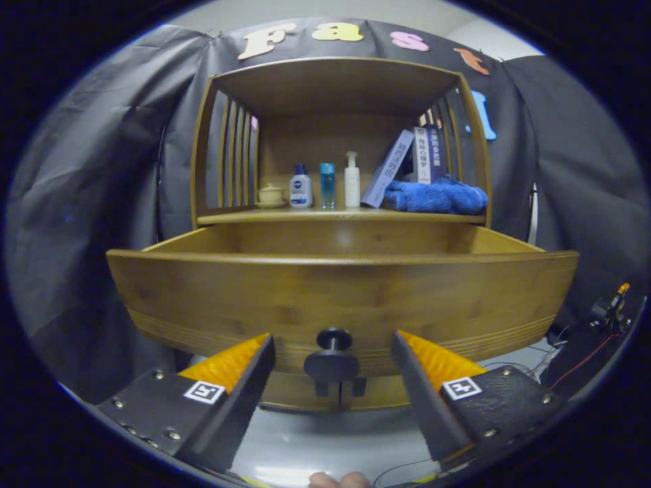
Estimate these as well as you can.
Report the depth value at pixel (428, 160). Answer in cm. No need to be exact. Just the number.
48
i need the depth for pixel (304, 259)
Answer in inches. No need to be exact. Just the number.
6
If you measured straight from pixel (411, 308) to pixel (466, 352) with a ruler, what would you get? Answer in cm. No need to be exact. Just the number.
9
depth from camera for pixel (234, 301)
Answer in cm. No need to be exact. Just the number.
16
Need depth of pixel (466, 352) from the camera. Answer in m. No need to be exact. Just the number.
0.16
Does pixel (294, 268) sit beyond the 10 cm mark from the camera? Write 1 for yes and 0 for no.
1
